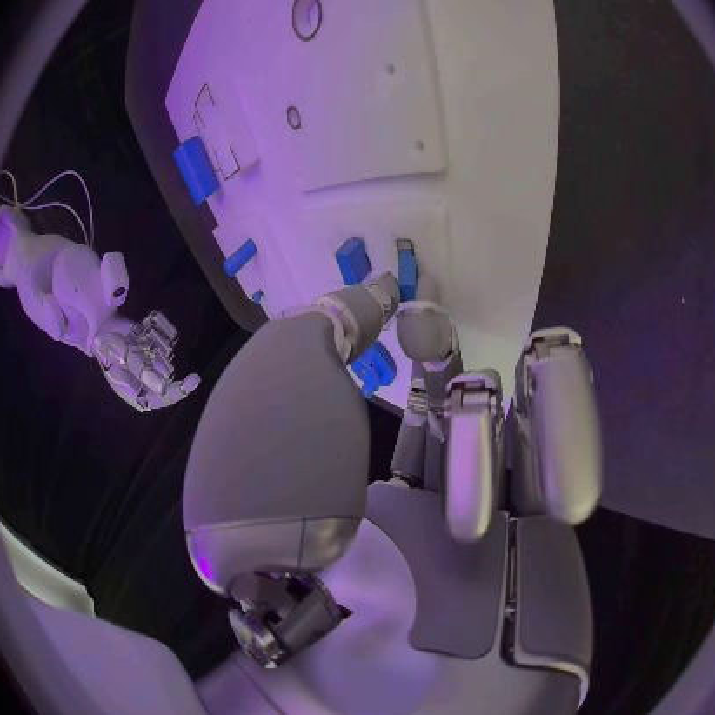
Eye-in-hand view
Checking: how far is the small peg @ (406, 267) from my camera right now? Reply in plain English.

Its depth is about 12.9 cm.

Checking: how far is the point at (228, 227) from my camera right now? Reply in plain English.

Its depth is about 24.9 cm.

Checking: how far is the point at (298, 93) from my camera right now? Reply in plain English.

Its depth is about 10.3 cm.

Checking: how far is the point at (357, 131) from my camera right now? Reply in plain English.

Its depth is about 10.2 cm.

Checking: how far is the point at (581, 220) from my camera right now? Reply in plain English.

Its depth is about 7.1 cm.

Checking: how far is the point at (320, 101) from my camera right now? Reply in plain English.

Its depth is about 10.1 cm.

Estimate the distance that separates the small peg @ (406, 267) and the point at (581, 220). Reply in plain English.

Approximately 9.5 cm.

